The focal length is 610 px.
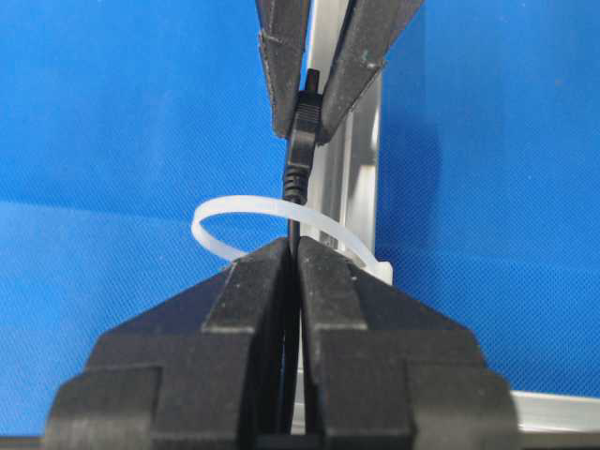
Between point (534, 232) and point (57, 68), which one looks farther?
point (57, 68)

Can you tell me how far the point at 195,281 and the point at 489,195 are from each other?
0.12 metres

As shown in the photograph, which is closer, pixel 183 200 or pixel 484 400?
pixel 484 400

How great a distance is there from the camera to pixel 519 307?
0.23 metres

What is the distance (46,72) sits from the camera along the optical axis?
27.8cm

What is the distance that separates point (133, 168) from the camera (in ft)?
0.84

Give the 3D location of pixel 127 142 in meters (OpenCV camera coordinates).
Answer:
(-0.072, -0.039, 0.262)

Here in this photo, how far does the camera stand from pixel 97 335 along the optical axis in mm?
226

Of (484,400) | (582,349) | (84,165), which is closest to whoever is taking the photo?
(484,400)

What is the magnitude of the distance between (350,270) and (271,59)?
6.8 centimetres

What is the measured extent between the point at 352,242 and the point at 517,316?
9.1 centimetres

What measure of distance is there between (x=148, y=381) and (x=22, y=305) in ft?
0.60

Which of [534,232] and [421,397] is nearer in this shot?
[421,397]

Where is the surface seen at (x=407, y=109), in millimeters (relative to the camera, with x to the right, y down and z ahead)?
(49, -55, 269)

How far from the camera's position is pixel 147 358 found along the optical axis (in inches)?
2.98

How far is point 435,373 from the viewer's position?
0.07m

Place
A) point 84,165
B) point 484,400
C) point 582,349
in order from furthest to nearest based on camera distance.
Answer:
point 84,165
point 582,349
point 484,400

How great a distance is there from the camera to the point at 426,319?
0.09m

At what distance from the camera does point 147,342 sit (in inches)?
3.11

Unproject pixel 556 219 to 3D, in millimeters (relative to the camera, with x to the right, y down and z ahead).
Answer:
(105, -6, 246)

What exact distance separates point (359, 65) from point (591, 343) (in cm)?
14.2

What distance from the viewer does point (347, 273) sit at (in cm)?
11.4

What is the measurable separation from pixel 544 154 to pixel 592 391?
0.326 feet
